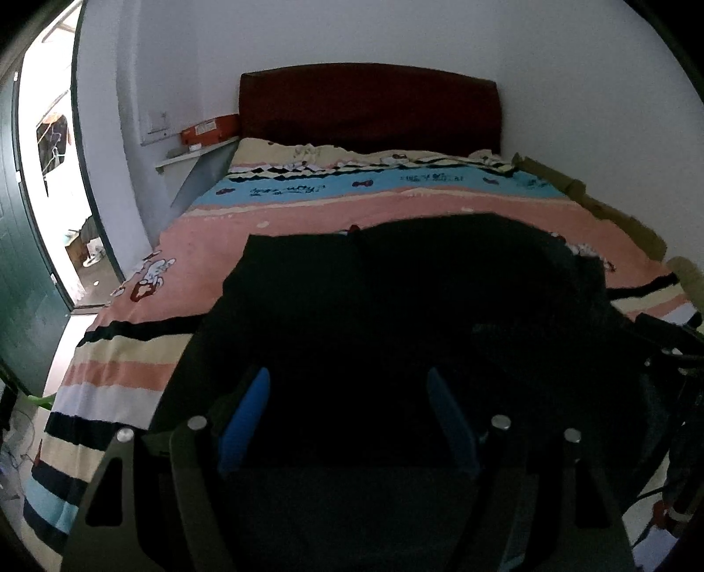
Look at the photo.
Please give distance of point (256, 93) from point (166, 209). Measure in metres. 0.736 metres.
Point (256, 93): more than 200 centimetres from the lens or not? No.
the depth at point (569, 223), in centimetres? 64.1 centimetres.
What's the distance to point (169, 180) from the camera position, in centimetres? 92.9 centimetres.
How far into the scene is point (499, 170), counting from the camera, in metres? 1.032 metres.
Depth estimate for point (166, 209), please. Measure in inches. 38.5 inches.
